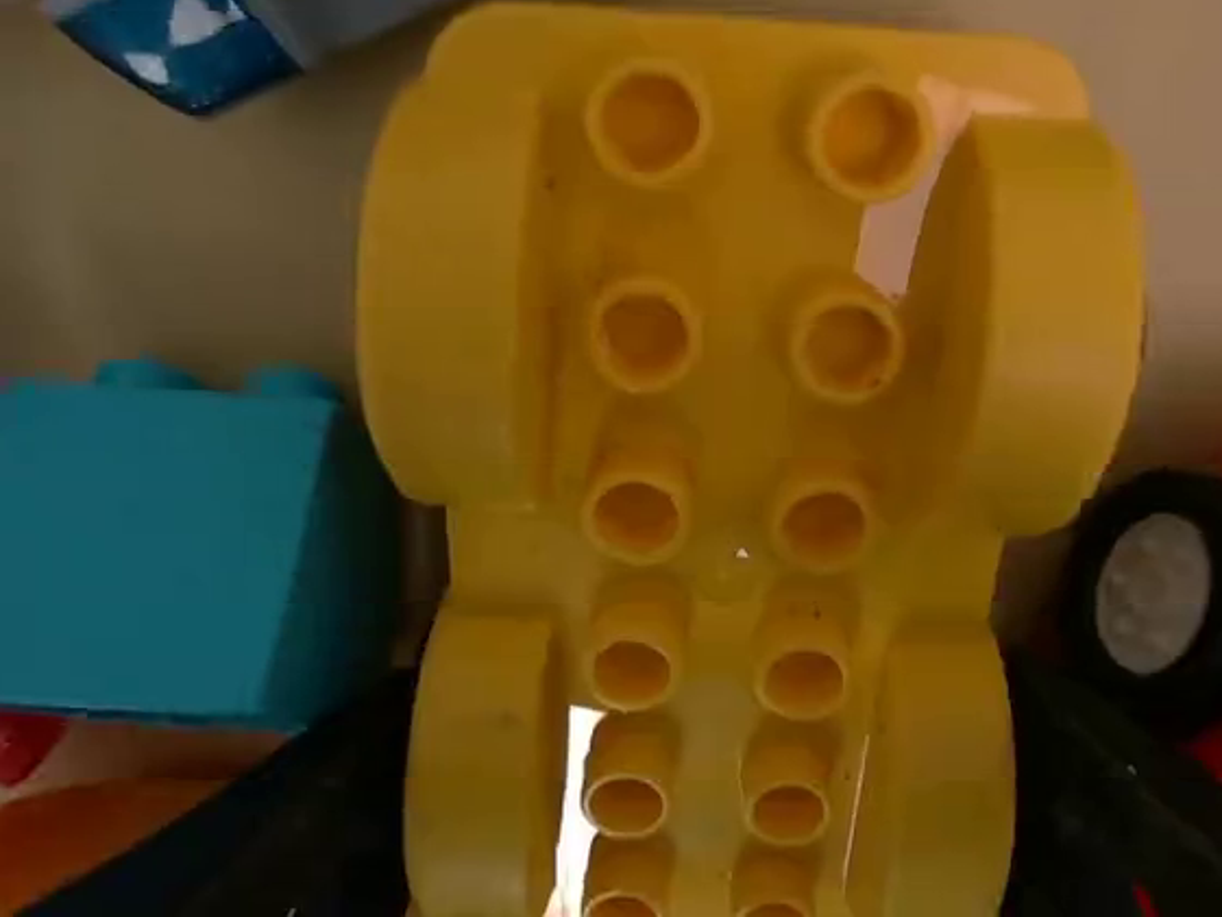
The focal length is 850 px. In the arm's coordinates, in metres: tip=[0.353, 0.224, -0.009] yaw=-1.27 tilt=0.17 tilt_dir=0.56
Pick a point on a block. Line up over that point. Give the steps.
Block: pixel (162, 549)
Going straight down, the gripper lands at: (719, 711)
Offset right in the image ≈ -0.050 m
Offset up in the image ≈ 0.026 m
Image right, in the arm's axes = (cos(yaw), sin(yaw)) = (cos(-1.27), sin(-1.27)) = (0.296, -0.955)
Image up, in the arm's axes = (-sin(yaw), cos(yaw)) = (0.955, 0.296)
Move = offset right * image right + offset up * image up = -0.050 * (0.296, -0.955) + 0.026 * (0.955, 0.296) = (0.010, 0.055) m
Goal = tip + move = (0.353, 0.224) + (0.010, 0.055) = (0.363, 0.279) m
Length of the move = sqrt(0.010^2 + 0.055^2) = 0.056 m
Lined up already (within 0.02 m)? 0.056 >= 0.02, so no
